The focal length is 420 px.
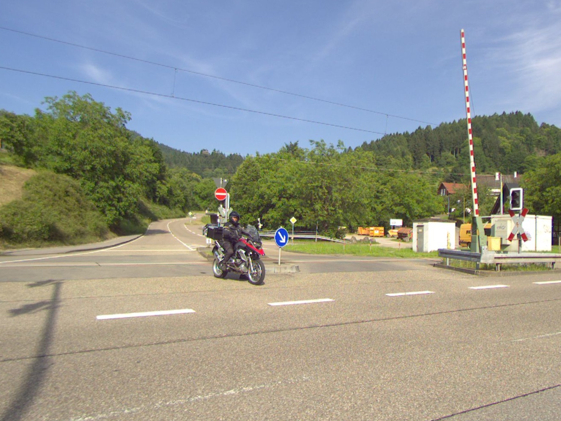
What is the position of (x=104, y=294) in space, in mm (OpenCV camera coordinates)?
(-3485, 1601, 8396)

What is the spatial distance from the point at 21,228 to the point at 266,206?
130 feet

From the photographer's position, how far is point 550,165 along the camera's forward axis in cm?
5179

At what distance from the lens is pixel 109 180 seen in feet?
148

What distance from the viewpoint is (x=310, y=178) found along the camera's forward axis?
49756 mm

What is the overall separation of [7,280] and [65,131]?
37.7 meters

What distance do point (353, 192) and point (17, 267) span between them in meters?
40.7

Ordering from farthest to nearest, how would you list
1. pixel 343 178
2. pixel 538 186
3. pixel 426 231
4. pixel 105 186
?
pixel 538 186, pixel 343 178, pixel 105 186, pixel 426 231

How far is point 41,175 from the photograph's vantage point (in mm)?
36248

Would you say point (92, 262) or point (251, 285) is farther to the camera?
point (92, 262)

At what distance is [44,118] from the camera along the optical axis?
1683 inches

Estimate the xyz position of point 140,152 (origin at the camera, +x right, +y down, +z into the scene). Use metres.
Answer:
(-16.30, -6.39, 49.90)

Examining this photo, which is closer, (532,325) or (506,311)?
(532,325)

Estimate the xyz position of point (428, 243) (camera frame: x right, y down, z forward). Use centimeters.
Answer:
(1109, 237, 3129)

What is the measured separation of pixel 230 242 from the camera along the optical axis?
11.3 metres

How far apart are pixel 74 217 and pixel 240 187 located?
40146mm

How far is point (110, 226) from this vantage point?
47.6 metres

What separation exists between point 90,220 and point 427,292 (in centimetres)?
3383

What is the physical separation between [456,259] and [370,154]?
123ft

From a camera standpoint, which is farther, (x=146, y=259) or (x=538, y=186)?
(x=538, y=186)

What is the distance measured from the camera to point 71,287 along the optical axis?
9.12 metres

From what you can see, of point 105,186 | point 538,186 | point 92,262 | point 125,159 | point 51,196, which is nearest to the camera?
point 92,262

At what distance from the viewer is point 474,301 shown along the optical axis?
8.40 m
